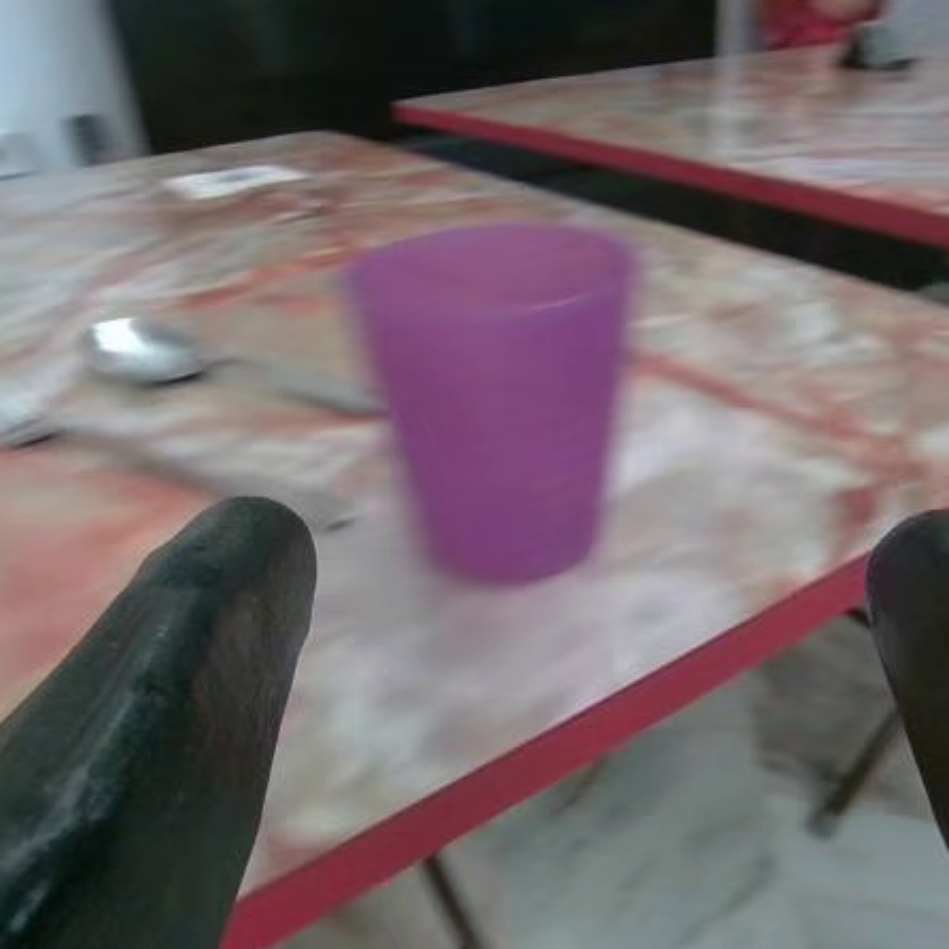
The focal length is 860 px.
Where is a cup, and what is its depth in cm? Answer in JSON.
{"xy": [493, 391], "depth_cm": 19.3}
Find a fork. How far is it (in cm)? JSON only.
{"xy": [15, 410], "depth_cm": 34.2}
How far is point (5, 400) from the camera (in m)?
0.353
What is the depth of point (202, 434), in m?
0.317
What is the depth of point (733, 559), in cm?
23.7
